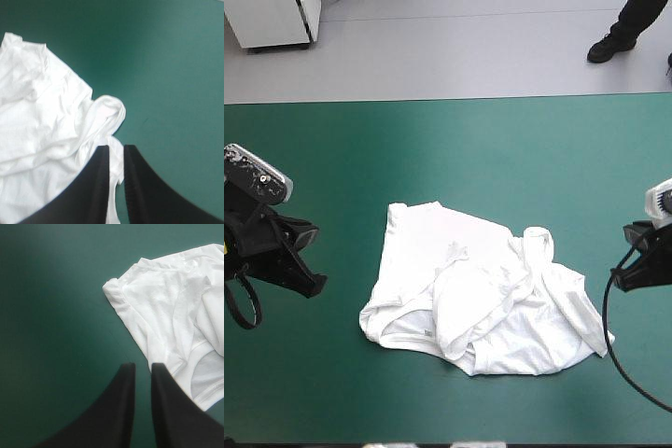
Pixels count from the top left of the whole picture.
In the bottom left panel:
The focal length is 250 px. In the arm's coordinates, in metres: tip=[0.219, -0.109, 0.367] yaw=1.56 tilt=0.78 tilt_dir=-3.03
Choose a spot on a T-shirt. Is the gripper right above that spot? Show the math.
T-shirt: pixel (209, 307)
Going straight down, the gripper lands at: (167, 409)
Offset right in the image ≈ 0.085 m
Offset up in the image ≈ 0.165 m
Image right, in the arm's axes = (cos(yaw), sin(yaw)) = (cos(1.56), sin(1.56)) = (0.011, 1.000)
Image up, in the arm's axes = (-sin(yaw), cos(yaw)) = (-1.000, 0.011)
Move = offset right · image right + offset up · image up = 0.085 · (0.011, 1.000) + 0.165 · (-1.000, 0.011) = (-0.164, 0.087) m
Goal = tip + move = (0.219, -0.109) + (-0.164, 0.087) = (0.055, -0.022) m
Distance to move = √((-0.164)² + 0.087²) = 0.186 m
Lined up (within 0.02 m)? 0.186 ≥ 0.02, so no
